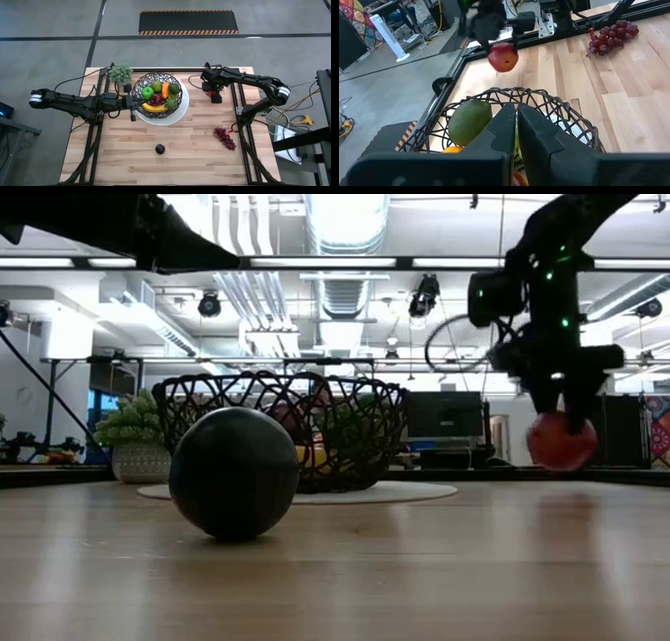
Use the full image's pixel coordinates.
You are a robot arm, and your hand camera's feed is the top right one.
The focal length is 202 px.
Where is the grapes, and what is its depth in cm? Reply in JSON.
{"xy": [613, 36], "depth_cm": 49.5}
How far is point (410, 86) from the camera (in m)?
2.87
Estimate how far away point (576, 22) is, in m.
0.64
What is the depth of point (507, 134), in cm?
6.9
